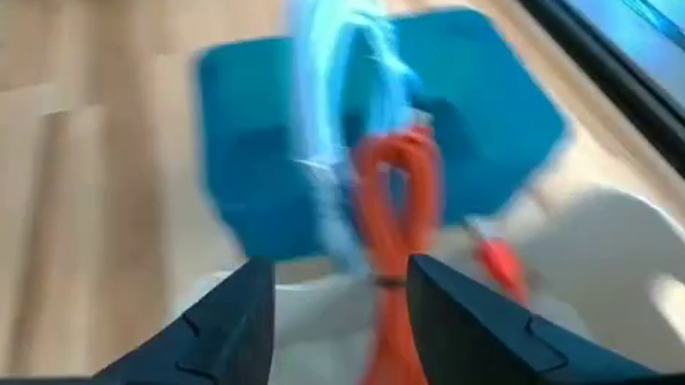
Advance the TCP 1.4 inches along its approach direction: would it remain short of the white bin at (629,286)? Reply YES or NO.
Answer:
YES
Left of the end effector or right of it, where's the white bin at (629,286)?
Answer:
right
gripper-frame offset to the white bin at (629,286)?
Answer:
5.2 inches to the right; 2.2 inches down; 3.3 inches forward
